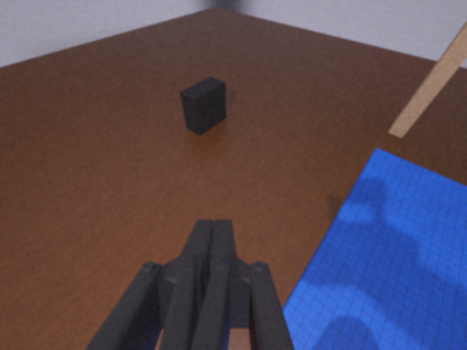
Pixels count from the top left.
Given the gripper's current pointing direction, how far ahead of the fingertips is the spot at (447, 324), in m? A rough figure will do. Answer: 0.09 meters.
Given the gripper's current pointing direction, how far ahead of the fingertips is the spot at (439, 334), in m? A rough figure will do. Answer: 0.08 meters.
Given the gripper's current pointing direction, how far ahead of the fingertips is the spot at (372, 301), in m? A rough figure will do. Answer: 0.11 meters.
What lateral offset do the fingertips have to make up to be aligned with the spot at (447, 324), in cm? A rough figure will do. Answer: Right: 28 centimeters.
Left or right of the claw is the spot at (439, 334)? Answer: Right.
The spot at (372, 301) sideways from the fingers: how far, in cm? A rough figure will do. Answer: Right: 19 centimeters.
